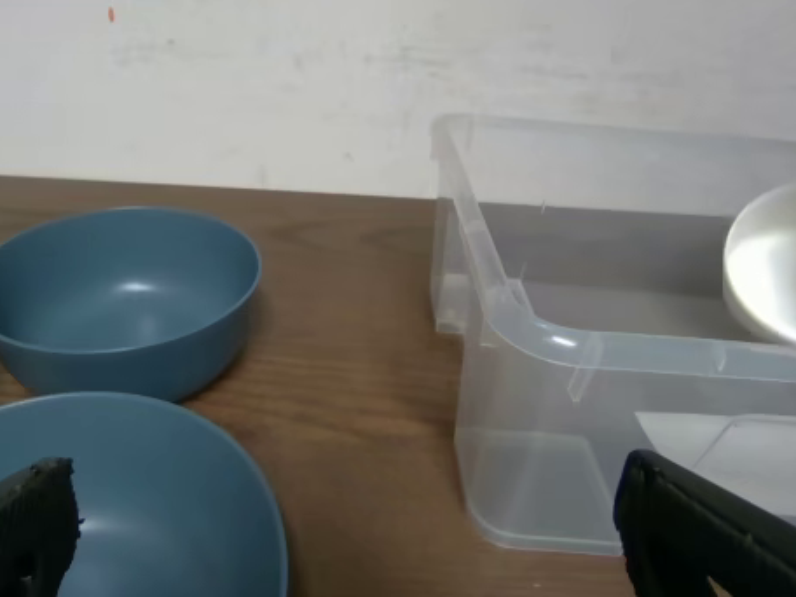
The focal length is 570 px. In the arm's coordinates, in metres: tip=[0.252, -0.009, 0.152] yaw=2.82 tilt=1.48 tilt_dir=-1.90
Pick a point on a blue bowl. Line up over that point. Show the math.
Blue bowl: at (166, 507)
Going straight down, the gripper lands: below the picture
Gap right in the picture ≈ -0.064 m
Gap up in the picture ≈ 0.102 m
Picture right, in the arm's axes = (cos(yaw), sin(yaw)) = (cos(2.82), sin(2.82)) = (-0.949, 0.316)
Picture up, in the arm's axes = (-sin(yaw), cos(yaw)) = (-0.316, -0.949)
Move = gap right × picture right + gap up × picture up = -0.064 × (-0.949, 0.316) + 0.102 × (-0.316, -0.949) = (0.029, -0.117) m
New position = tip + move = (0.252, -0.009) + (0.029, -0.117) = (0.281, -0.126) m
Length of the move = √(0.029² + (-0.117)²) = 0.121 m
Lined up before the move (within 0.02 m)? 0.121 ≥ 0.02, so no
